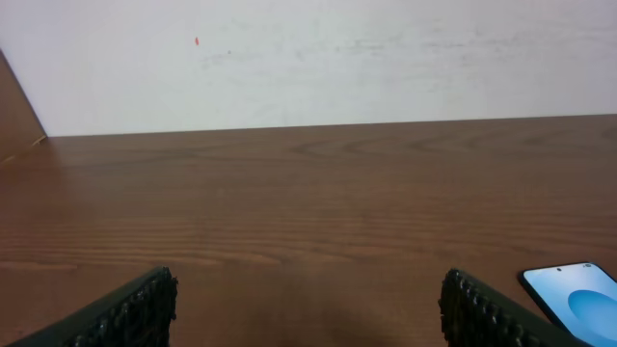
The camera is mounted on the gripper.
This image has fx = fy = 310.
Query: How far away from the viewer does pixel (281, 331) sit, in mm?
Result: 256 millimeters.
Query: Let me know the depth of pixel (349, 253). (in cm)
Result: 32.6 centimeters.
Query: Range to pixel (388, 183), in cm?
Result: 43.5 centimeters.
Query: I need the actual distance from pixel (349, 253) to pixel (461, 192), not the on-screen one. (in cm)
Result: 18.8 centimeters.
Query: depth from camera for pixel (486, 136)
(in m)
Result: 0.547 meters.
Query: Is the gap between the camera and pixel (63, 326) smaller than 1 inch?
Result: No.
